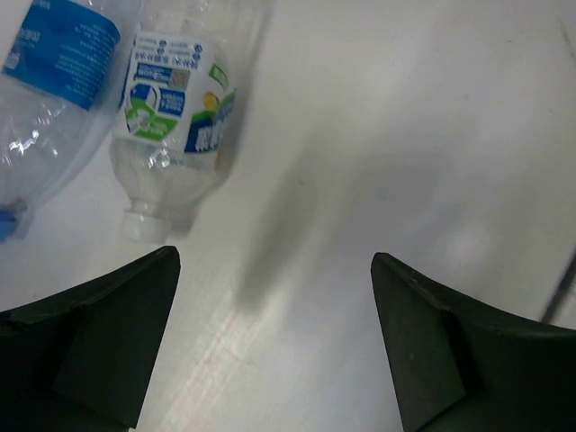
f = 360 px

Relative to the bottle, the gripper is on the right.
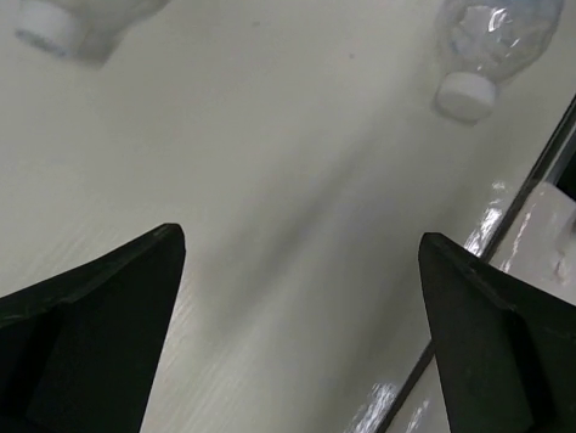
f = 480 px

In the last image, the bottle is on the right.
